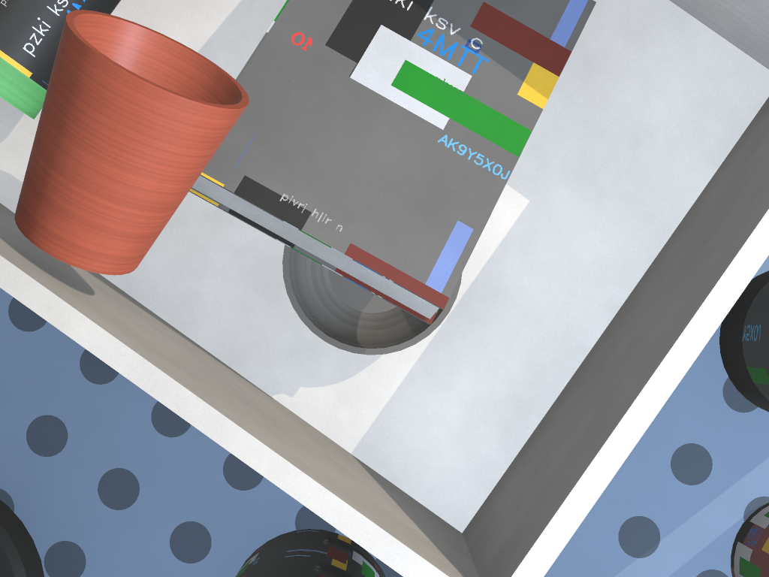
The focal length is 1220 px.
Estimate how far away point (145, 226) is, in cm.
48.1
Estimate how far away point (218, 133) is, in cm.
47.1
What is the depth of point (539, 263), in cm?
61.5
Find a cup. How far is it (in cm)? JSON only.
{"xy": [120, 140], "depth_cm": 45.3}
